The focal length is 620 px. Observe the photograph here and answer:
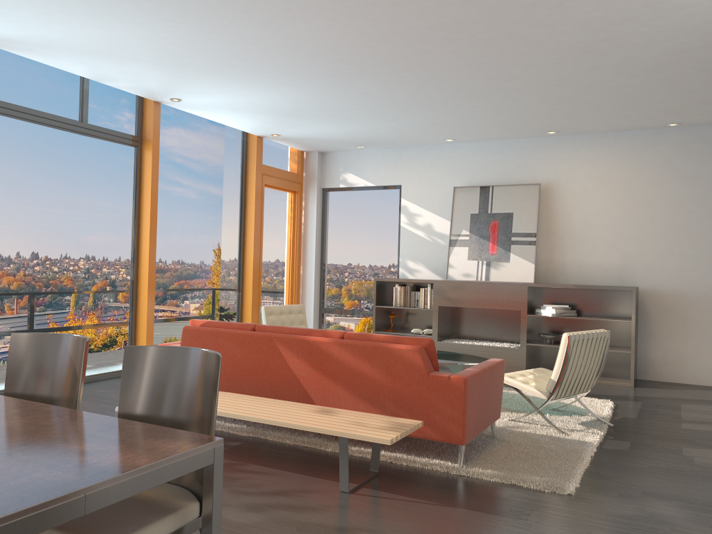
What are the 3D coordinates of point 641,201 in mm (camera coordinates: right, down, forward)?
(3602, -761, 7782)

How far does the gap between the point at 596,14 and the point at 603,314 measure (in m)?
4.44

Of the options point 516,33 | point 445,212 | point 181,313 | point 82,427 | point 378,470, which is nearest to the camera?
point 82,427

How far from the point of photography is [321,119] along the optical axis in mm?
7715

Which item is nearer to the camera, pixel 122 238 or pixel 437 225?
pixel 122 238

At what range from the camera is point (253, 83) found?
20.6 ft

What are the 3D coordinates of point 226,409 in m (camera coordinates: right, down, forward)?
(-0.84, 0.96, 4.00)

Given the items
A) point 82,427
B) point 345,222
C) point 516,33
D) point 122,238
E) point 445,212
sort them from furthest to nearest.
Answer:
point 345,222 > point 445,212 > point 122,238 > point 516,33 > point 82,427

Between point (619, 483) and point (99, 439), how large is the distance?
3.18 metres

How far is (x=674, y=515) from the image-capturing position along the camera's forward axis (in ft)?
11.0

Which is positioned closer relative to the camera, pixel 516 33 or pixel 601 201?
pixel 516 33

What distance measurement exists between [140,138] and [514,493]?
5.62 metres

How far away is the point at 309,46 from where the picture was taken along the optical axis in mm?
5196

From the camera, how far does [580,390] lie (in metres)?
5.24

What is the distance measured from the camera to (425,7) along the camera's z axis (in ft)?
14.3

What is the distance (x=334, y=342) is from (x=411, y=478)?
1008 mm

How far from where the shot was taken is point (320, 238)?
32.7 feet

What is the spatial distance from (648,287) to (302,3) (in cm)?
569

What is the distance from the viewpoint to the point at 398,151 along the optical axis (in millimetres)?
9345

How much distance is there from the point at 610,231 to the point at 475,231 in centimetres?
172

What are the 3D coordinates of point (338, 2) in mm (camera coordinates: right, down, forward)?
(-124, -1811, 4309)

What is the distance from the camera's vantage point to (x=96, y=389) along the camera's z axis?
6.20m

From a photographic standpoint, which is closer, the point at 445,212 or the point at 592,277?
the point at 592,277
